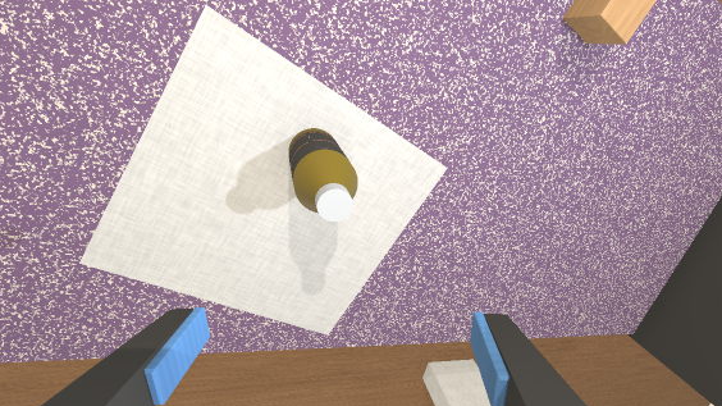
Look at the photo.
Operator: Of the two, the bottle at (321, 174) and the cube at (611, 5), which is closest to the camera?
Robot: the bottle
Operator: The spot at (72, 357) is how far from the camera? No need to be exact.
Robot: Depth: 0.46 metres.
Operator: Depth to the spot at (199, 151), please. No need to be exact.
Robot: That's 0.39 metres.
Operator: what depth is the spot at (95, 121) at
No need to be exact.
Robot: Maybe 0.36 metres.
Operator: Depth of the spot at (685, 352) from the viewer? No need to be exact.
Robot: It's about 0.68 metres away.
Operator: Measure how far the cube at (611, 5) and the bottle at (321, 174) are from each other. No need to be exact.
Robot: Approximately 0.38 metres.
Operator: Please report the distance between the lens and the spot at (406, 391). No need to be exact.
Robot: About 1.95 metres from the camera.
